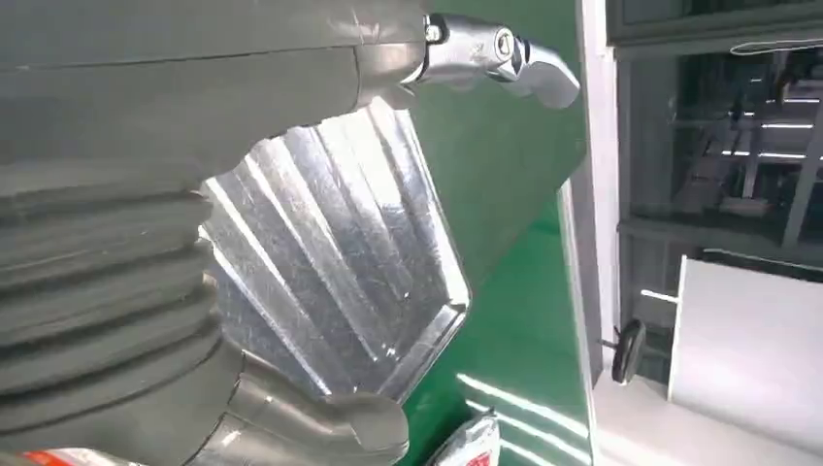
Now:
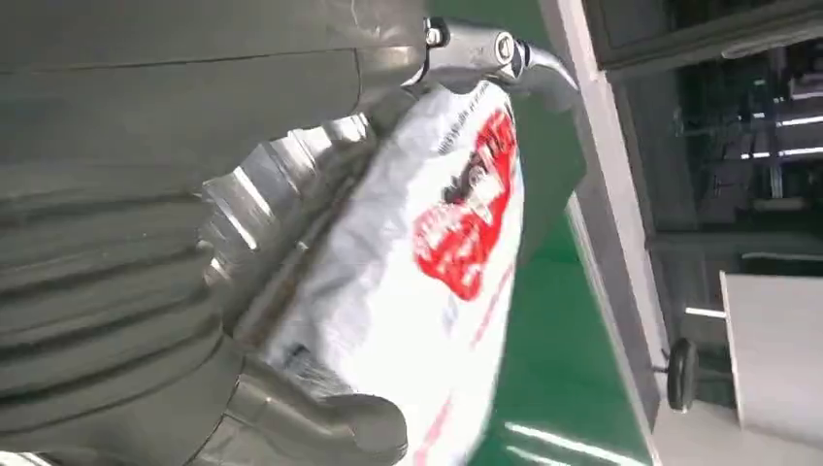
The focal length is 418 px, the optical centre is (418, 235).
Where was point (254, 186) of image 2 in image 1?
[286, 152]
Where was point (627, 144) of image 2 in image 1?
[619, 125]
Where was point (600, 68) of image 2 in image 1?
[609, 43]
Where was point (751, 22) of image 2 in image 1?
[764, 20]
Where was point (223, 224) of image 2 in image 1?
[254, 187]
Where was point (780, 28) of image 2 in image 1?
[789, 31]
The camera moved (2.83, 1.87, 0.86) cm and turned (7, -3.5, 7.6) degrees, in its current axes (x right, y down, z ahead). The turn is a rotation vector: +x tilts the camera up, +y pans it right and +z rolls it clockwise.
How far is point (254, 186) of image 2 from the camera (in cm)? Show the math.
In image 1: (286, 152)
Lens distortion: small
With the camera's turn undone = (286, 152) rotated by (-7, 3.5, -7.6) degrees = (309, 221)
Parallax in x = 309 - 254 = 55 px
Pixels from centre = 309 - 418 = -109 px
Depth = (focal length · move right - pixels from centre · move ahead) / parallax = (418 · 2.83 - (-109) · 0.86) / 55 = (1182.94 - (-93.74)) / 55 = 1276.68 / 55 = 23.2 cm
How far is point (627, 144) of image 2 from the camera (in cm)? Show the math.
In image 1: (619, 125)
Lens distortion: small
With the camera's turn undone = (619, 125) rotated by (-7, 3.5, -7.6) degrees = (632, 148)
Parallax in x = 632 - 627 = 5 px, too small to triangulate
Estimated depth ≈ 231.5 cm
